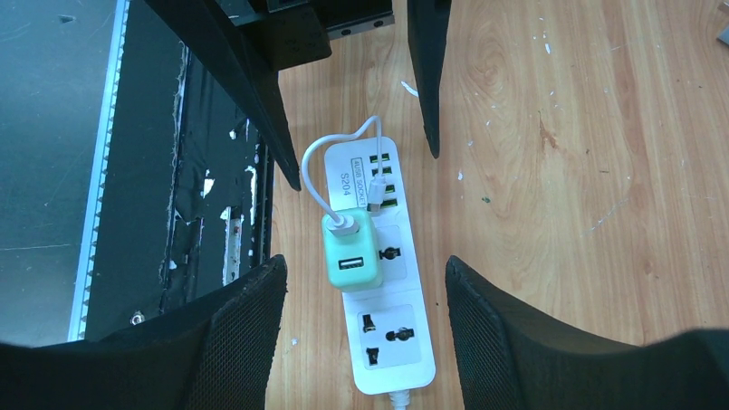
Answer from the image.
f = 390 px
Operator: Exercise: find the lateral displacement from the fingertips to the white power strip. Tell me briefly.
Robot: 0.9 centimeters right, more or less.
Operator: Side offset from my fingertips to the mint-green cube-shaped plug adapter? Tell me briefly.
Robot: Best guess: 0.8 centimeters left.
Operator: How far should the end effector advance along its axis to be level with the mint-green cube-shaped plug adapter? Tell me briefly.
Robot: 2.6 centimeters.
